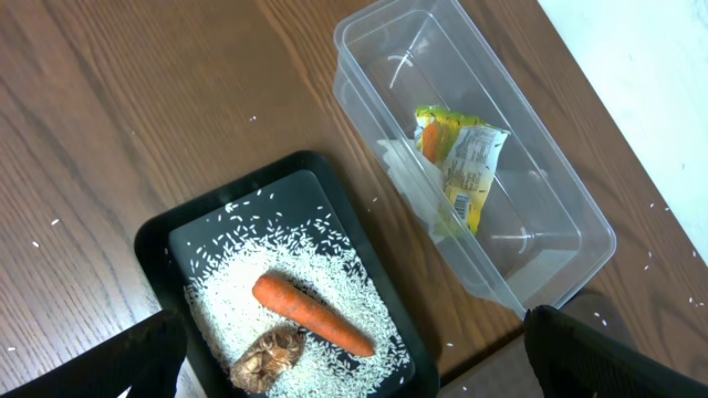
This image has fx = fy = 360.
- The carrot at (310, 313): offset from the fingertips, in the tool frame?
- left: 4.3 cm; down: 17.3 cm; forward: 18.5 cm
